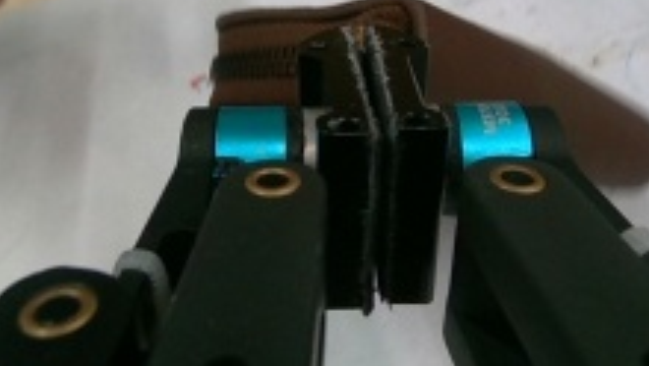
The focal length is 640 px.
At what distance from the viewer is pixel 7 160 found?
271mm

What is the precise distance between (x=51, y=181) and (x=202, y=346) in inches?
9.14

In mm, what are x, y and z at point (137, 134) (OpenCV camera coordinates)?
(-79, -20, 266)

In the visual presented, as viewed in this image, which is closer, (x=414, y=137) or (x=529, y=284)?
(x=529, y=284)

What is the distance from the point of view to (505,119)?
0.08 m

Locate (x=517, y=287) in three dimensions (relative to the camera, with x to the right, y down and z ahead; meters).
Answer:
(0.017, 0.009, 0.059)

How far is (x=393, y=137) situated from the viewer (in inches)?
3.16

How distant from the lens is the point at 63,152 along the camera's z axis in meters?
0.27

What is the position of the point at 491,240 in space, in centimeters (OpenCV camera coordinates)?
(1.6, 0.5, 6.4)

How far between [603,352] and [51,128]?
0.27m

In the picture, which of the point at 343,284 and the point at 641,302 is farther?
the point at 343,284

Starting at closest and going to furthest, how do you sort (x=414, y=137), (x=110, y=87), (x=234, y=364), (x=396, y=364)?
(x=234, y=364)
(x=414, y=137)
(x=396, y=364)
(x=110, y=87)

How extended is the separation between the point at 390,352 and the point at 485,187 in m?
0.12

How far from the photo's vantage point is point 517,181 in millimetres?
71

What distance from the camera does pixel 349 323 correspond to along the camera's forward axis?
193 mm

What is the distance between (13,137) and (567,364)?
0.28 metres

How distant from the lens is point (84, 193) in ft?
0.81

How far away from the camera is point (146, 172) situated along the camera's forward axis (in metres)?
0.25

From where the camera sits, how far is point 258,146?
0.264ft

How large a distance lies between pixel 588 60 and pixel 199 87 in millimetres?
160

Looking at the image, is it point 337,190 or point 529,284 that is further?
point 337,190

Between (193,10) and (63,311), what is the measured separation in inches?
11.26

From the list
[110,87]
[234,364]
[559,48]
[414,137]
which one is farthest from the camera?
[110,87]
